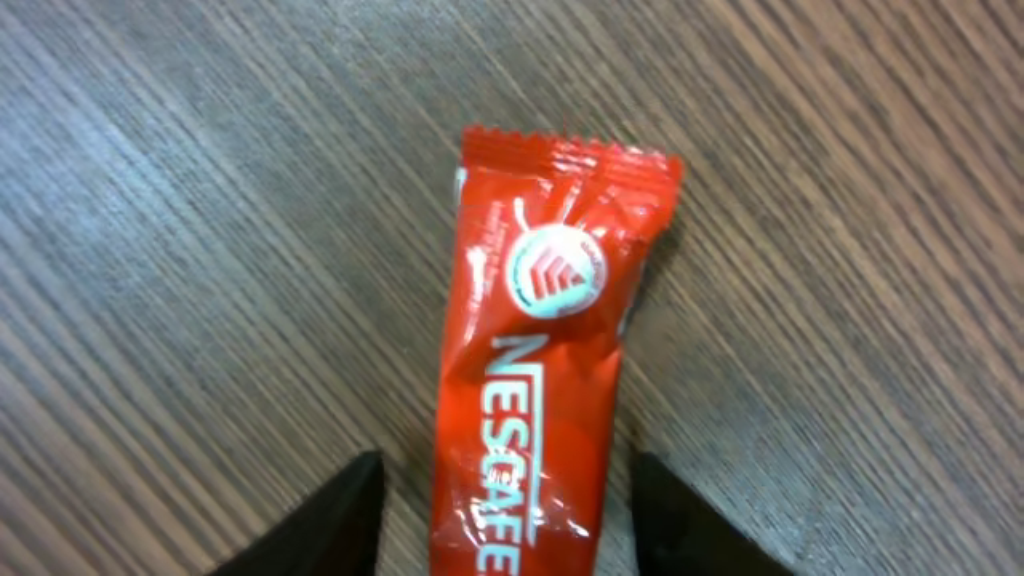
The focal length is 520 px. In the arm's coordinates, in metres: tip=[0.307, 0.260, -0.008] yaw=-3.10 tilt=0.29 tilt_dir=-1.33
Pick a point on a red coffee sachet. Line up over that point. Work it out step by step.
Red coffee sachet: at (544, 368)
Where the gripper would land: (506, 476)
Offset right in the picture ≈ 0.007 m
Offset up in the picture ≈ 0.026 m
Picture right, in the arm's axes = (cos(yaw), sin(yaw)) = (cos(-3.10), sin(-3.10)) = (-0.999, -0.042)
Picture up, in the arm's axes = (-sin(yaw), cos(yaw)) = (0.042, -0.999)
Move = offset right · picture right + offset up · picture up = 0.007 · (-0.999, -0.042) + 0.026 · (0.042, -0.999) = (-0.006, -0.026) m
New position = tip + move = (0.307, 0.260) + (-0.006, -0.026) = (0.301, 0.234) m
Distance to move = √((-0.006)² + (-0.026)²) = 0.027 m
Lined up already (within 0.02 m)? 0.027 ≥ 0.02, so no
